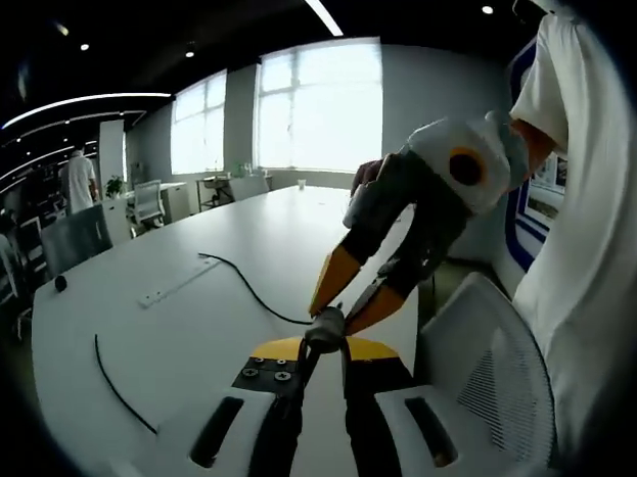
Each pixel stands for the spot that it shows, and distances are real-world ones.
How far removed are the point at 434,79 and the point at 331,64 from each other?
1.291 metres

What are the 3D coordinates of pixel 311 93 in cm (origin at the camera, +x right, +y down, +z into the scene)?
(-10.3, -189.0, 236.0)

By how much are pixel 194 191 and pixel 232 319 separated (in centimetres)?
377.5

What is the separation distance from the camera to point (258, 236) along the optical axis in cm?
84.6

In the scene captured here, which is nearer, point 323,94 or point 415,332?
point 415,332

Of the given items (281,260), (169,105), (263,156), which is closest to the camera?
(281,260)

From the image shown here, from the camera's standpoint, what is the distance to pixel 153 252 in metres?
0.658

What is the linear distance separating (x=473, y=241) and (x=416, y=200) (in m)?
2.636

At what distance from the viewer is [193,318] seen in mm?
386

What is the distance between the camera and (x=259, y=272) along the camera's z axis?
0.584m

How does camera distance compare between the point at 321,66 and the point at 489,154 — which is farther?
the point at 321,66

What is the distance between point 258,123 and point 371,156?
173.5 cm

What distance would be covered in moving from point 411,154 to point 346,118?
2.592 meters

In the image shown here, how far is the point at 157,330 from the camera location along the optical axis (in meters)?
0.328

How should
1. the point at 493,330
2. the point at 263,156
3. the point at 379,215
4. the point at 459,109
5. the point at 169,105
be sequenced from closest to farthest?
the point at 379,215 → the point at 493,330 → the point at 459,109 → the point at 263,156 → the point at 169,105

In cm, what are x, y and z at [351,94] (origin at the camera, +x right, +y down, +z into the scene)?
(38.6, -175.0, 218.3)

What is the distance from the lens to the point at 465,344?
239 mm

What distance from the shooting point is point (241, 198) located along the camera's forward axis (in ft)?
5.334

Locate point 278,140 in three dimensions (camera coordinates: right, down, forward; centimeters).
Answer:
(-55.7, -135.9, 274.7)

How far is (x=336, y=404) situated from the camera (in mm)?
238

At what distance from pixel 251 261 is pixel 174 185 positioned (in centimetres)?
334.5

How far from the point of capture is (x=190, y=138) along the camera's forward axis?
339.4cm

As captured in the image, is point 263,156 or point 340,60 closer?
point 340,60
